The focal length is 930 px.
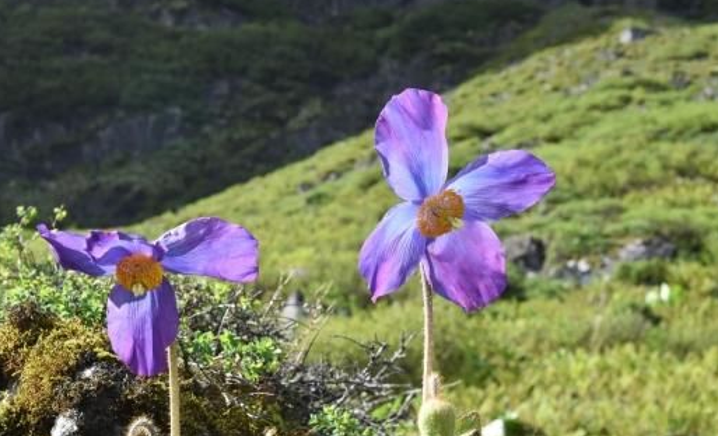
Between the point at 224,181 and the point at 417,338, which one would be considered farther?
the point at 224,181

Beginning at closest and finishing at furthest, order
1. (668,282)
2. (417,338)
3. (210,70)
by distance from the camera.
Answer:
(417,338), (668,282), (210,70)

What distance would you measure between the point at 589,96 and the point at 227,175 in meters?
14.3

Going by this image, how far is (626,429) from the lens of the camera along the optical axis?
17.9ft

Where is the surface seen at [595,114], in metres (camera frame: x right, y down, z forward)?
(6.71, -2.94, 26.39)

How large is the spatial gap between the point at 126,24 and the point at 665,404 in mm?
45574

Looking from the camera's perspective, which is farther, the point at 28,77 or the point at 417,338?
the point at 28,77

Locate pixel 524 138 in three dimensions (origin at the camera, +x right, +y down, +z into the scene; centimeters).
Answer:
(444, -215, 2504)

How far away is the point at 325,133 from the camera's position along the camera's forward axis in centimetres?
3996

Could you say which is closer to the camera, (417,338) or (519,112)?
(417,338)

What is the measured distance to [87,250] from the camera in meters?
1.34

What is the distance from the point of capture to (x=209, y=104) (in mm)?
42572

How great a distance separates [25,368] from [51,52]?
44910 millimetres

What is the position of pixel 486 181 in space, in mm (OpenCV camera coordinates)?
(197, -56, 1442)

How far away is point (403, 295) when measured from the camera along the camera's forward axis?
34.7 ft

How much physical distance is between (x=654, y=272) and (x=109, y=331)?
10.2 metres

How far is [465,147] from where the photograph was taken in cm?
2537

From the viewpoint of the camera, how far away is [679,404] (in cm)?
559

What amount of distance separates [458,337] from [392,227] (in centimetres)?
620

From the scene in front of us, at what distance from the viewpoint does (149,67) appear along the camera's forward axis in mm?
43123

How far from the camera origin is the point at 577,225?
545 inches

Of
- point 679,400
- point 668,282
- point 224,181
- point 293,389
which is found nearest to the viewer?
point 293,389

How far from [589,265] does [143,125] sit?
30.9m
